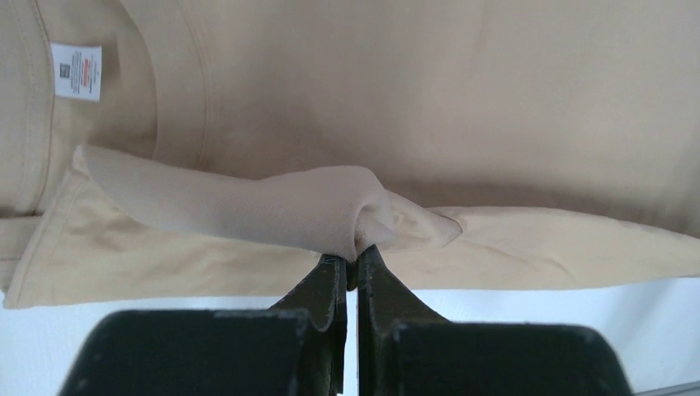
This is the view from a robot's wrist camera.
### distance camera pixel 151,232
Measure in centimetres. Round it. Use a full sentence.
Seen from the camera, pixel 151,232 lies at a depth of 21 cm.

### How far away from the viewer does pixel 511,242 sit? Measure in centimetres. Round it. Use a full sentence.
From the lens, pixel 511,242 is about 29 cm away.

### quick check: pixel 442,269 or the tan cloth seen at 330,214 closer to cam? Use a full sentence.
Of pixel 442,269 and the tan cloth seen at 330,214, the camera is closer to the tan cloth seen at 330,214.

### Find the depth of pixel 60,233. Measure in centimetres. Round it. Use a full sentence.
Relative to the camera, pixel 60,233 sits at a depth of 20 cm.

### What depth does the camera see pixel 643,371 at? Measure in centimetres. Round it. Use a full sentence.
The estimated depth of pixel 643,371 from the camera is 51 cm.

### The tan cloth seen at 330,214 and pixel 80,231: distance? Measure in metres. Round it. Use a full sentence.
The distance of the tan cloth seen at 330,214 from pixel 80,231 is about 0.16 m.

